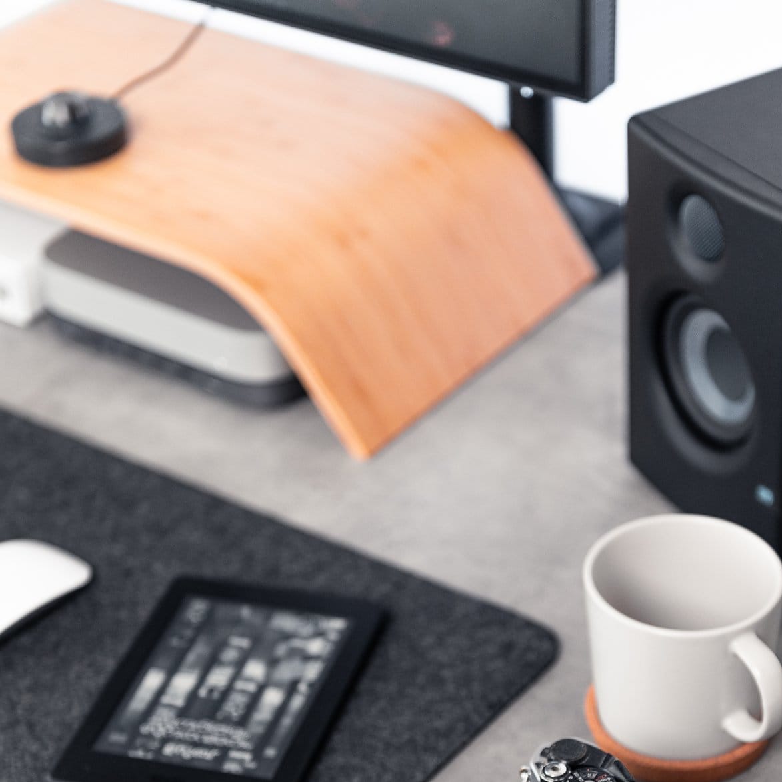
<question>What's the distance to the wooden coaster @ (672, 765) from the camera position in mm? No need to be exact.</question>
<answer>962 millimeters</answer>
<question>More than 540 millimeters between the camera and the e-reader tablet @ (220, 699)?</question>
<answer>yes</answer>
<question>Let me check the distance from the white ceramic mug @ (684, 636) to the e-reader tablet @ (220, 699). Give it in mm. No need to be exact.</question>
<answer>230 millimeters</answer>
